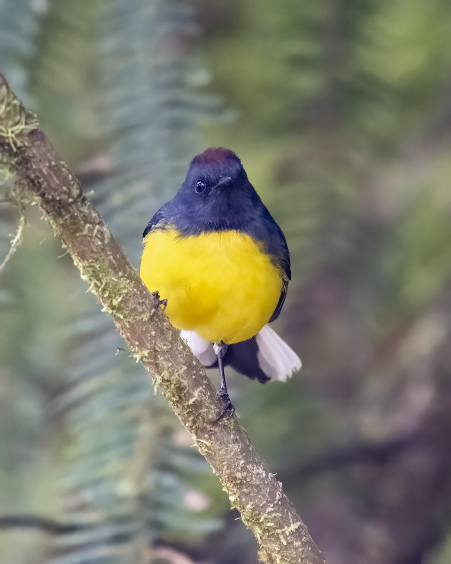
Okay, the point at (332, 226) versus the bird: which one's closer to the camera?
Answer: bird
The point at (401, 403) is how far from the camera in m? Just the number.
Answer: 0.413
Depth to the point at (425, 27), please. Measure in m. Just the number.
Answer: 0.373
